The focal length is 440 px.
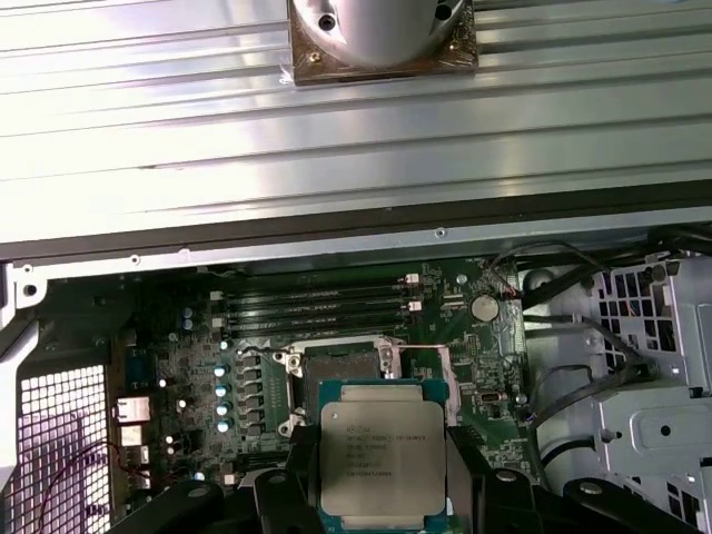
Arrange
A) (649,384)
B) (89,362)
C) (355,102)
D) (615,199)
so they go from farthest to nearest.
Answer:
(355,102)
(89,362)
(649,384)
(615,199)

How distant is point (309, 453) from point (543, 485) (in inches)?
10.62

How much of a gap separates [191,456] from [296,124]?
0.927 feet

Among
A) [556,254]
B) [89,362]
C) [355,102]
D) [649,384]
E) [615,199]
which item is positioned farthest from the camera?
[355,102]

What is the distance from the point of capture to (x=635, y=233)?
0.968 feet

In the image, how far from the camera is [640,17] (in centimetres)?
37.8

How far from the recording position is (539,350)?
13.79 inches

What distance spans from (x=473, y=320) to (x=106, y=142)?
34.6cm

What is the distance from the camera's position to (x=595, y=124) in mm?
373

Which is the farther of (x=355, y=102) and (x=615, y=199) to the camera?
(x=355, y=102)

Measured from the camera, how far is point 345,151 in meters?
0.38

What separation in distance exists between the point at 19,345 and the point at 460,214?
8.60 inches

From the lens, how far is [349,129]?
14.87 inches

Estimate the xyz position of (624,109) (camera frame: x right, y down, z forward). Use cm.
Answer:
(23.1, -14.0, 37.3)

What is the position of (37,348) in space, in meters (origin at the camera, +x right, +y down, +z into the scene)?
(-0.162, 0.039, 0.221)

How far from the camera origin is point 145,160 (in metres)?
0.38

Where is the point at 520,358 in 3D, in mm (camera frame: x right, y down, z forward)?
(126, 66, 336)

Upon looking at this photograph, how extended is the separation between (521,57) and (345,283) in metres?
0.25

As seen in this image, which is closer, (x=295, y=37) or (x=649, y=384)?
(x=649, y=384)

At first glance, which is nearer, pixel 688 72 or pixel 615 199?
pixel 615 199

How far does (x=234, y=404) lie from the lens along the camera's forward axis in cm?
33.7

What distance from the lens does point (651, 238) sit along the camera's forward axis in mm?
297

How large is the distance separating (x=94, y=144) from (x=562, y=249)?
1.336ft
